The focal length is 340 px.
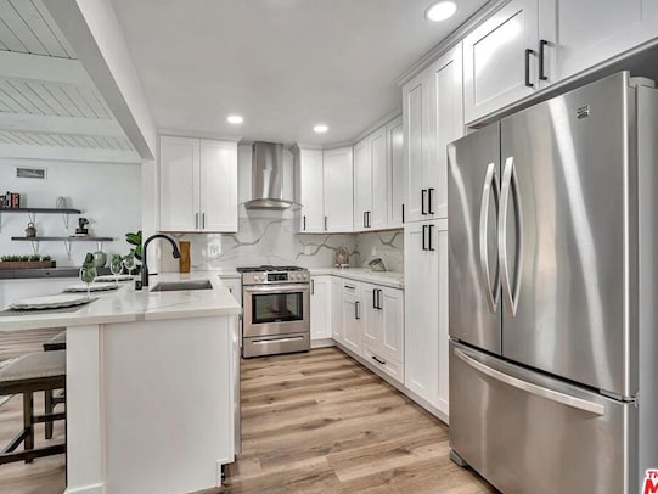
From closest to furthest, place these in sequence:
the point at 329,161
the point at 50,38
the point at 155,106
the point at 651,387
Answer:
the point at 651,387 → the point at 50,38 → the point at 155,106 → the point at 329,161

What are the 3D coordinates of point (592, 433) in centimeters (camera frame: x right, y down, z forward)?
(89, 64, 118)

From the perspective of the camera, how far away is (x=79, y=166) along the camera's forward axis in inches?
202

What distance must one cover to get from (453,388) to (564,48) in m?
1.67

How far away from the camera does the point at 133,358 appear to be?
1.48m

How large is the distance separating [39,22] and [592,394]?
349 cm

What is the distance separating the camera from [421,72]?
237 cm

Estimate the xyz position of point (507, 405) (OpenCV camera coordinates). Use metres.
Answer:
(0.77, 0.69, 1.49)

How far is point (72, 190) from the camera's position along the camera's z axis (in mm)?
5086

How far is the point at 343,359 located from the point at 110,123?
3.89 meters

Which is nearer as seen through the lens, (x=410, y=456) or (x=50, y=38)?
(x=410, y=456)

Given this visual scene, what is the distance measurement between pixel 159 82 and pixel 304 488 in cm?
288

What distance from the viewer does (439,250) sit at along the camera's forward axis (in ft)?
7.14

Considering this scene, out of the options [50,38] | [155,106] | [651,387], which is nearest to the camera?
[651,387]

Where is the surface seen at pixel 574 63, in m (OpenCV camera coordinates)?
(0.99, -0.74, 1.43)

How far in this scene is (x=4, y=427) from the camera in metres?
2.07

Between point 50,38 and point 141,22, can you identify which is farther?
point 50,38

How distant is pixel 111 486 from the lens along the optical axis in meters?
1.44

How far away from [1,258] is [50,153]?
5.55 ft

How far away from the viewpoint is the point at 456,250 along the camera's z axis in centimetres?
181

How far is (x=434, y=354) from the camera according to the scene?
2242 mm

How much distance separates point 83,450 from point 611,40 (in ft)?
8.72
